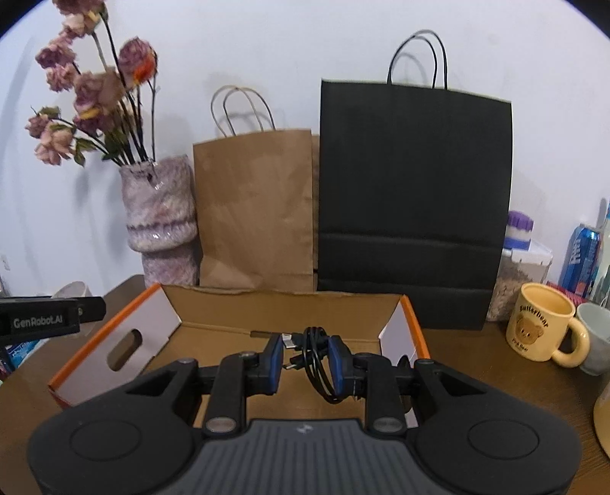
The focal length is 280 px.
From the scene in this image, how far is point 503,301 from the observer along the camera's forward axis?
0.352m

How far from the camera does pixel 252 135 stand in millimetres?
378

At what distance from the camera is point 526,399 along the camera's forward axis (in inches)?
8.98

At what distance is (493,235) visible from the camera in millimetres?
308

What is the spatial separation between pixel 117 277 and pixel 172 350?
1.457ft

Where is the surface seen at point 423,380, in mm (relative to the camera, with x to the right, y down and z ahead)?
(36, 33, 77)

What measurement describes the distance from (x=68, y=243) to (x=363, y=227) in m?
0.836

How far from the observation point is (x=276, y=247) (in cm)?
41.9

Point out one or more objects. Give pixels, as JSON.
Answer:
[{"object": "coiled black USB cable", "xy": [315, 362]}]

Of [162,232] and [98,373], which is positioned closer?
[98,373]

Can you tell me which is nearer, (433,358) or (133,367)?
(133,367)

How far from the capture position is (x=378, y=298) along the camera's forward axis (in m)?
0.326

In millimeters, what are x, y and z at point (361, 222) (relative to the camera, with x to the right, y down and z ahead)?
(69, -65, 346)

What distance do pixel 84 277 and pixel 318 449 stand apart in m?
0.914

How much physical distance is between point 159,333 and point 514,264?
1.636 feet

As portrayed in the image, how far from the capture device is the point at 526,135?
0.331m

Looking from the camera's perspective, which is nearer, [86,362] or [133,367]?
[86,362]

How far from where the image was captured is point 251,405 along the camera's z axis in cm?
26.3
